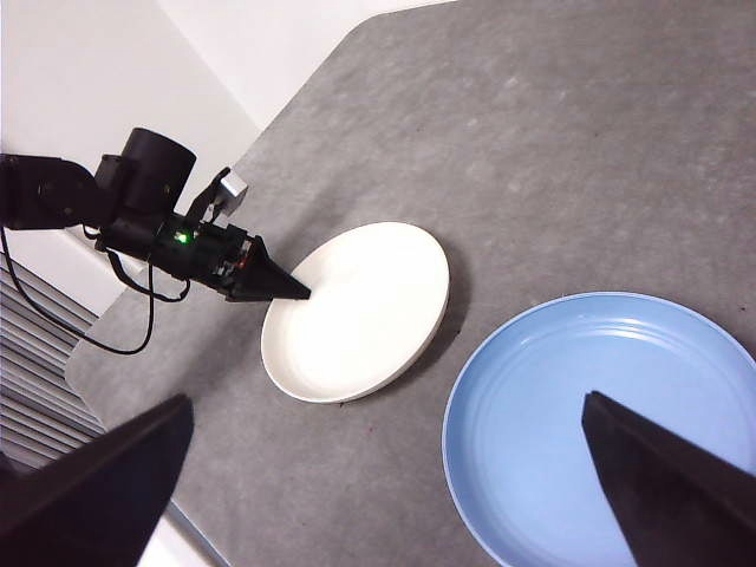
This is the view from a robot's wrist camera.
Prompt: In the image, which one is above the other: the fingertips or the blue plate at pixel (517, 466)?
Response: In the image, the fingertips are above the blue plate at pixel (517, 466).

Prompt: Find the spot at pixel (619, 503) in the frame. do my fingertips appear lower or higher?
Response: The fingertips are higher in the frame.

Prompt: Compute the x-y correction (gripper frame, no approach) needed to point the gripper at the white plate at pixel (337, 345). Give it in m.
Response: Go 0.047 metres left and 0.163 metres down.

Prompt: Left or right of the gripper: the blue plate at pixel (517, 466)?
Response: Right for the blue plate at pixel (517, 466).

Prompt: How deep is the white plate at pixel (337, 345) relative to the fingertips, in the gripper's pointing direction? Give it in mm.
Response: Still 337 millimetres.

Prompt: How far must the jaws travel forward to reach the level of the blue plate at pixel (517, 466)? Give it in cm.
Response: About 18.5 centimetres, forward only.

